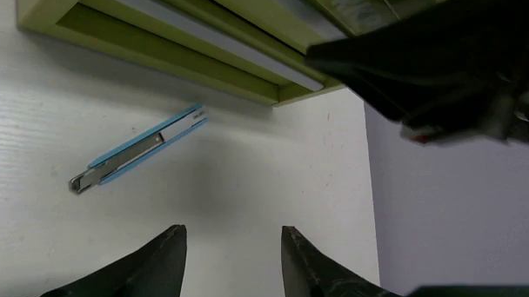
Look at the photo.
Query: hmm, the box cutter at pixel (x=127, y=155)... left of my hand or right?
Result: left
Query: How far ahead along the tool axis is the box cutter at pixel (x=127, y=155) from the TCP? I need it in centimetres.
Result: 10.2
